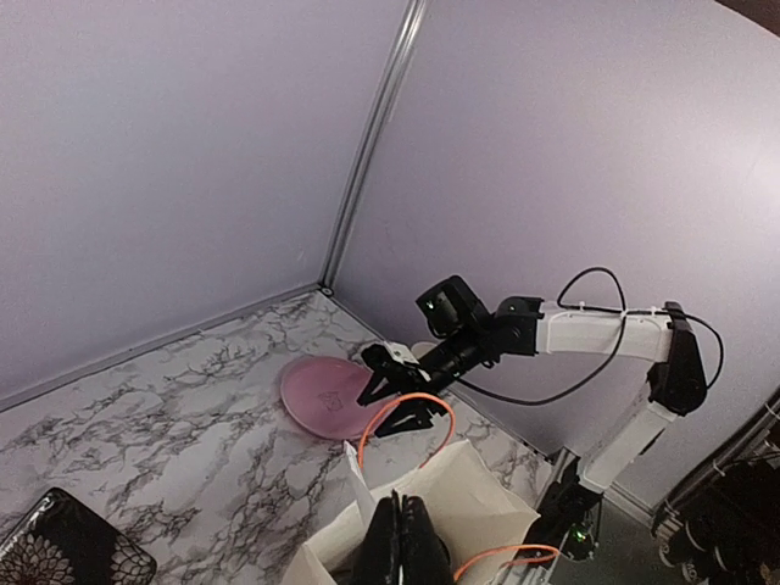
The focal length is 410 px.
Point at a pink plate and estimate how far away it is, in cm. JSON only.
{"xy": [321, 386], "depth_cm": 75.9}
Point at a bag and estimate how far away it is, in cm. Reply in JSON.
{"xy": [478, 517], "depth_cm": 40.4}
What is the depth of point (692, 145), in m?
0.543
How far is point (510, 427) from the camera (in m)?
0.911
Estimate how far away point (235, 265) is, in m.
0.805
